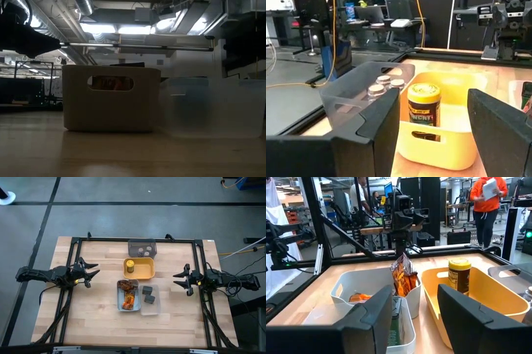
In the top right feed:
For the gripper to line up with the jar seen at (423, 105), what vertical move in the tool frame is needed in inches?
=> down 4.1 inches
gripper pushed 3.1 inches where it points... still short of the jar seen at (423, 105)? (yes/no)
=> yes
